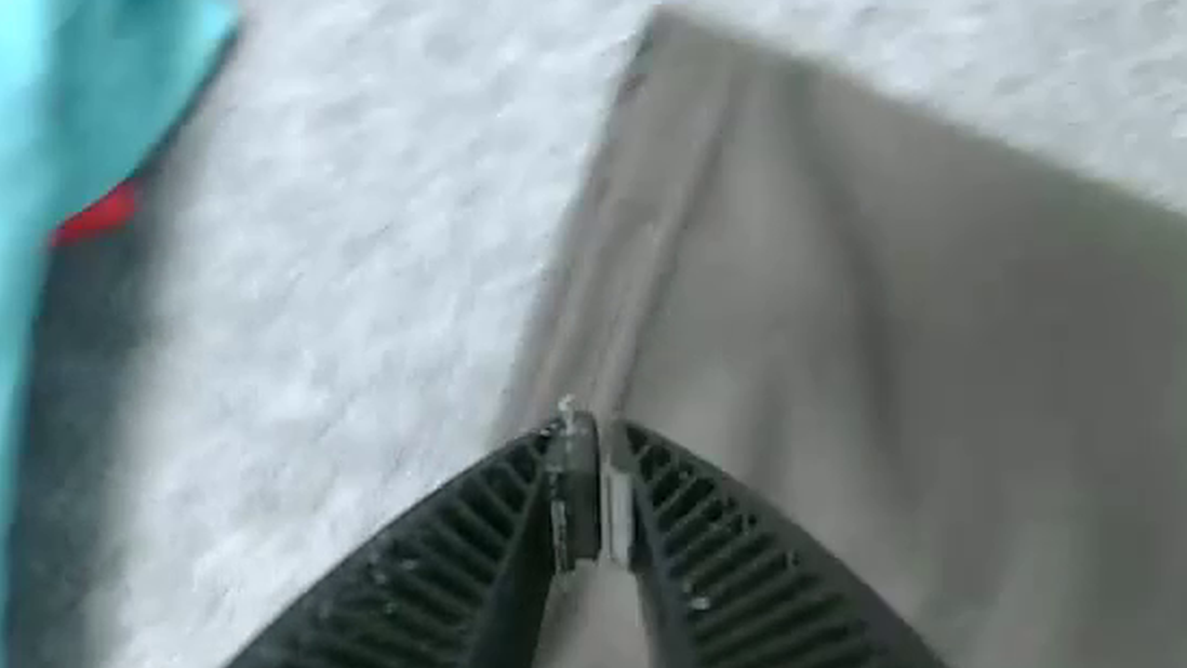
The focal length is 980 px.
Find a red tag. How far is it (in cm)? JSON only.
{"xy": [98, 215], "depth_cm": 19.2}
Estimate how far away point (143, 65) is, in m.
0.195
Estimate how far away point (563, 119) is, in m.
0.211
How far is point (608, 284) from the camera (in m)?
0.210
